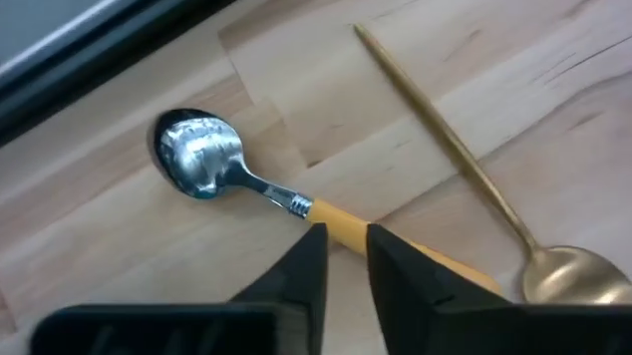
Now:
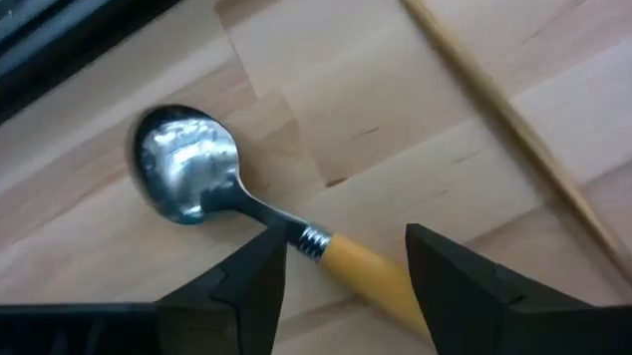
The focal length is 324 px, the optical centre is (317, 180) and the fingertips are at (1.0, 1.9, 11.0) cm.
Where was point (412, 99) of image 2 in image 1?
[365, 102]
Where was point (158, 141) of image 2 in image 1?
[172, 136]
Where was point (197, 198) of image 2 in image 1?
[212, 178]
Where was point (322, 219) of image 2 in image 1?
[305, 190]
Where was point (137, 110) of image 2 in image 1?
[153, 114]
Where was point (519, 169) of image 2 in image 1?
[440, 149]
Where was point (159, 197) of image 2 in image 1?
[179, 178]
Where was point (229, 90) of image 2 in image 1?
[230, 97]
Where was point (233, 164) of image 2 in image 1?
[238, 151]
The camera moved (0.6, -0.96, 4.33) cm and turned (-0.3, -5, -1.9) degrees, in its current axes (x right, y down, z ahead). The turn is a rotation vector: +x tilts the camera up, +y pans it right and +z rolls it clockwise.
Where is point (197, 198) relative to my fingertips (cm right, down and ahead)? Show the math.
In image 1: (212, 178)
Lens distortion: small
With the camera's turn undone = (212, 178) rotated by (0.3, 5, 1.9) degrees = (243, 173)
Disparity in x = 243 − 197 = 46 px
Pixels from centre = 243 − 317 = -74 px
Depth = (focal length × move right − pixels from centre × move ahead) / disparity = (324 × 0.6 − (-74) × 4.33) / 46 = (194.4 − (-320.42)) / 46 = 514.82 / 46 = 11.2 cm
Right of the camera = (x − centre x) × depth / focal length = (197 − 317) × 11.2 / 324 = -4.1 cm
Down from the camera = (y − centre y) × depth / focal length = (198 − 180) × 11.2 / 324 = 0.6 cm
From the fingertips = (right, down, depth) − fingertips = (-4.1, 0.6, 11.2) − (1.0, 1.9, 11.0) = (-5.1, -1.3, 0.2) cm
Between the fingers? no
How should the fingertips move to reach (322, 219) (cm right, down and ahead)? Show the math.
In image 1: (305, 190)
Lens distortion: small
With the camera's turn undone = (305, 190) rotated by (0.3, 5, 1.9) degrees = (333, 188)
Disparity in y = 188 − 219 = -31 px
Pixels from centre = 188 − 180 = 8 px
Depth = (focal length × move down − pixels from centre × move ahead) / disparity = (324 × (-0.96) − 8 × 4.33) / (-31) = (-311.04 − 34.64) / (-31) = -345.68 / (-31) = 11.2 cm
Right of the camera = (x − centre x) × depth / focal length = (322 − 317) × 11.2 / 324 = 0.2 cm
Down from the camera = (y − centre y) × depth / focal length = (219 − 180) × 11.2 / 324 = 1.3 cm
From the fingertips = (right, down, depth) − fingertips = (0.2, 1.3, 11.2) − (1.0, 1.9, 11.0) = (-0.8, -0.6, 0.2) cm
Between the fingers? yes
